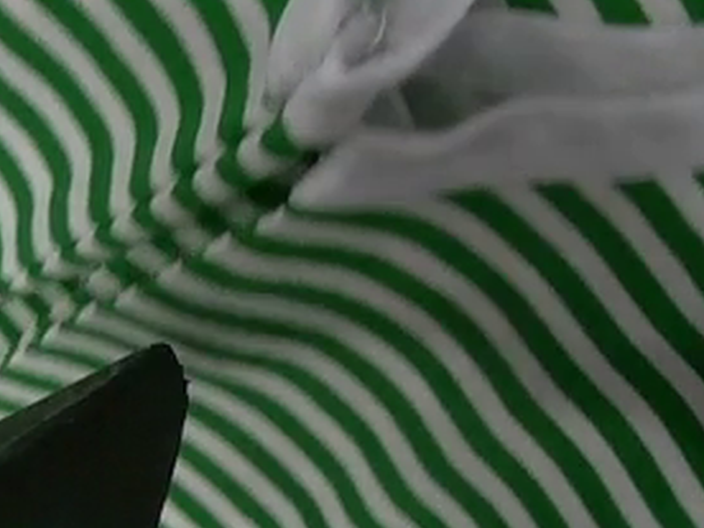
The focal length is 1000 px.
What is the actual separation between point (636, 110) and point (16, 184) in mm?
103

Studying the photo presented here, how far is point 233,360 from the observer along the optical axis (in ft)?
0.589

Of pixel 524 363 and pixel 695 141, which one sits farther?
pixel 524 363

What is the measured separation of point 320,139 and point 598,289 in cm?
4.7

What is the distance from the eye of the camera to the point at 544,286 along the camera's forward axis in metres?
0.153

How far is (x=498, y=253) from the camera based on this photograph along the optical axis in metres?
0.153

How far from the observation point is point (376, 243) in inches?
6.21

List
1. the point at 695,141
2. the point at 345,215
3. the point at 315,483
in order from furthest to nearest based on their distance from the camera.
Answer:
the point at 315,483
the point at 345,215
the point at 695,141

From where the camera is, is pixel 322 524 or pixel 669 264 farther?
pixel 322 524

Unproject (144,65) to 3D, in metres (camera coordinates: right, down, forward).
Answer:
(-0.031, -0.030, 0.155)

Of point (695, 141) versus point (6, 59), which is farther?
point (6, 59)

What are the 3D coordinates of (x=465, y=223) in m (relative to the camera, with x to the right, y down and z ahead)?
(0.017, -0.006, 0.151)

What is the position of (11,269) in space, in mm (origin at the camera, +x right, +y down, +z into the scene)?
(-58, 1, 182)

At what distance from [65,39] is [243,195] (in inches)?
1.39

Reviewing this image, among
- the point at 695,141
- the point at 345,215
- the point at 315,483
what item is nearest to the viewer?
the point at 695,141

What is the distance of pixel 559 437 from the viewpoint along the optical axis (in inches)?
6.49

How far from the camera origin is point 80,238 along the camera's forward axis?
173 millimetres

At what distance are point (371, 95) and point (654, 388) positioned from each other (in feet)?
0.210

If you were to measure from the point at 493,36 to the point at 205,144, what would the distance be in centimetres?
4.8

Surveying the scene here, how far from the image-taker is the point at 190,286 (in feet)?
0.563

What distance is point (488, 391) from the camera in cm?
16.5

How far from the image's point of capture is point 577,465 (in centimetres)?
16.6
